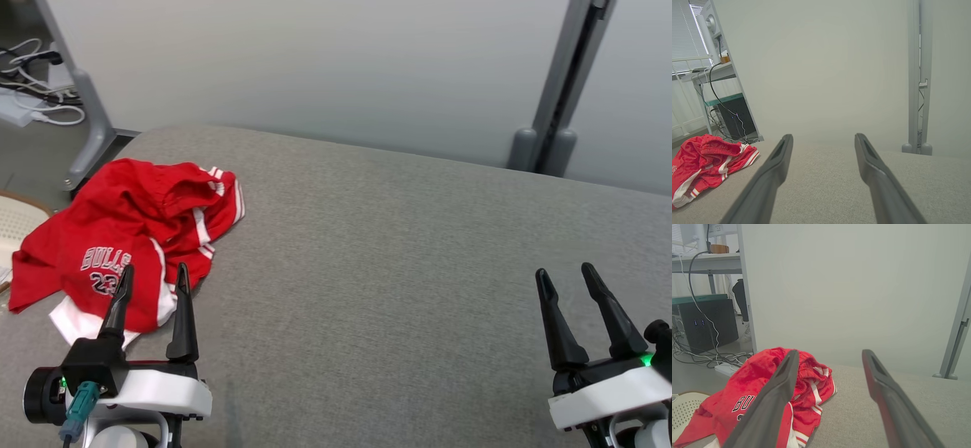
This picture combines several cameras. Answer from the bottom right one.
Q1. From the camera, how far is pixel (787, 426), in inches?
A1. 9.1

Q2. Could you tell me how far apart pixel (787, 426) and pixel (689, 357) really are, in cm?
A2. 181.0

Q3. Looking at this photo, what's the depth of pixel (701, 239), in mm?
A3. 894

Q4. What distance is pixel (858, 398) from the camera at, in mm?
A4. 349

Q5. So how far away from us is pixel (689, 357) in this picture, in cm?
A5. 157.8

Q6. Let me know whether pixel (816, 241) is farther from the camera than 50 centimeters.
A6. yes

